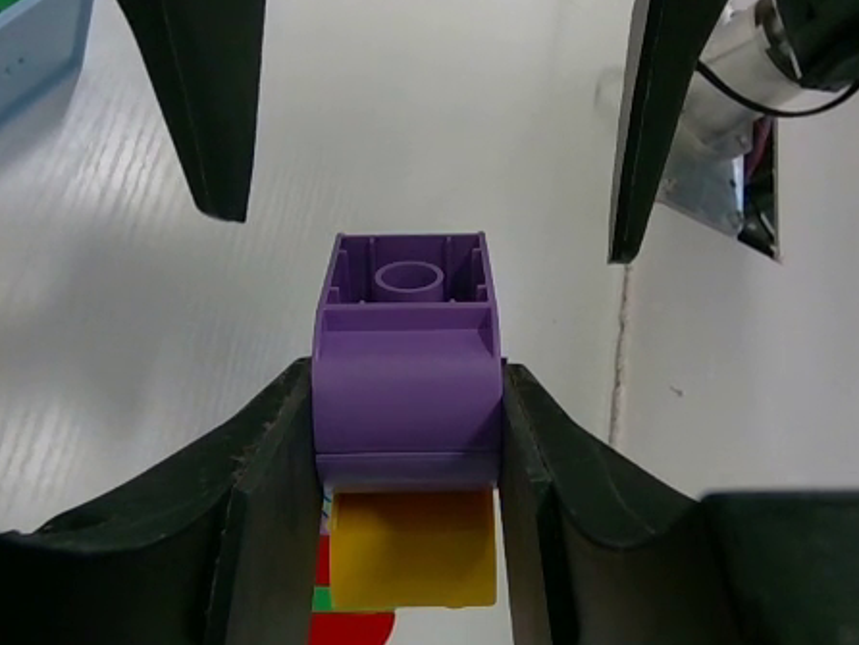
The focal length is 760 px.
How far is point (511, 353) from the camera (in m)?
0.40
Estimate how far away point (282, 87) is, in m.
0.38
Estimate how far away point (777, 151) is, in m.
0.57
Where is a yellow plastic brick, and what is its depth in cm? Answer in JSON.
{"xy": [407, 547], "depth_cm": 14.0}
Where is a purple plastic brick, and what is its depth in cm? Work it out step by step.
Pixel: (407, 372)
Edges: (312, 361), (499, 361)
Span in pixels = 499 - 312 = 187 px
Physical span: about 3.1 cm
Depth = focal length * physical span / span in pixels = 760 * 3.1 / 187 = 12.6 cm
